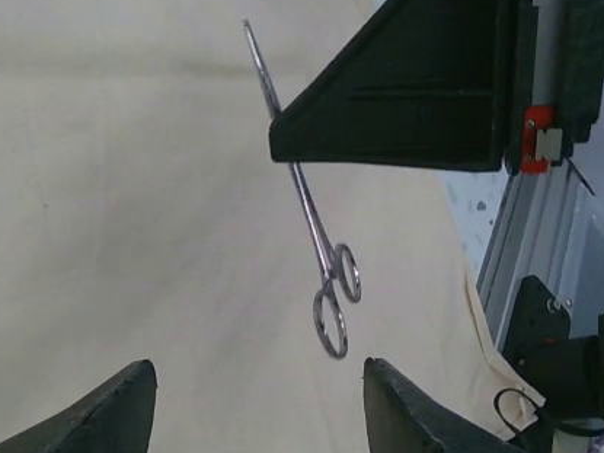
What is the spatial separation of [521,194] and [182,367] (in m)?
0.414

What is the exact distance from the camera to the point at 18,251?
10.03 inches

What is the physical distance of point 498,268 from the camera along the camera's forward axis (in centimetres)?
50.5

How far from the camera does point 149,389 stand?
13.6cm

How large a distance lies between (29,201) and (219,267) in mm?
104

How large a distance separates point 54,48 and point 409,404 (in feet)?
0.897

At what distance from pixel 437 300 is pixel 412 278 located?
30 mm

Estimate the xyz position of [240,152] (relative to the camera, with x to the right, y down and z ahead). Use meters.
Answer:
(-0.038, -0.045, 0.356)

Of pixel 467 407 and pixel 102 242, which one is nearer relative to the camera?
pixel 102 242

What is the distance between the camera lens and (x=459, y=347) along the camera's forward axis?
43.5cm

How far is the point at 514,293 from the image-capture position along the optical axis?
0.505 m

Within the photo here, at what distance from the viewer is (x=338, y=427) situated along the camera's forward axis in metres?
0.338

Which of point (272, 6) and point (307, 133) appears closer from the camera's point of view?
point (307, 133)

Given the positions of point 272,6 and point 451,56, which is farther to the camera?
point 272,6

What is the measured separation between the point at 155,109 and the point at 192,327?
0.409 feet

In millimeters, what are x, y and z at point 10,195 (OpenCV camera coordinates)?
(-135, -14, 261)

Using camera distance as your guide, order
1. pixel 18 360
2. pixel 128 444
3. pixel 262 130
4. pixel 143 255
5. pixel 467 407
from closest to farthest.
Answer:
1. pixel 128 444
2. pixel 18 360
3. pixel 143 255
4. pixel 262 130
5. pixel 467 407

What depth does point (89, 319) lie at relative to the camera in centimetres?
26.5

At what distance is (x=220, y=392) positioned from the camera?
0.970 feet

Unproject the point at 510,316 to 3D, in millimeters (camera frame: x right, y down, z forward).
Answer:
(180, 78, 489)

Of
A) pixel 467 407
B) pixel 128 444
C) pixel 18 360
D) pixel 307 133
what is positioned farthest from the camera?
pixel 467 407

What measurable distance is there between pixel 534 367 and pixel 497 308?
6.0cm

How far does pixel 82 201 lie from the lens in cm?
28.2
